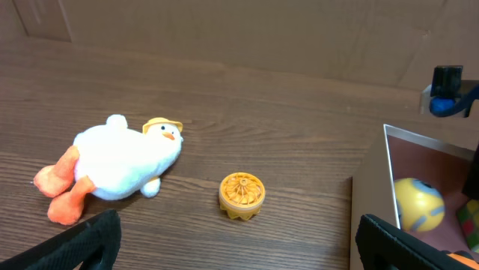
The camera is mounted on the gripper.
Would the white plush duck get closer to the centre if the camera's view shifted left?
A: yes B: no
A
In the camera image, the round yellow lattice toy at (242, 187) is absent from which side of the white plush duck: right or left?
A: left B: right
A
Reading the image from its right edge, does the round yellow lattice toy come later than the yellow-and-blue ball?
A: yes B: no
A
If this photo were mirrored horizontally, on which side of the gripper would the yellow-and-blue ball appear, left or right?
A: right B: left
B
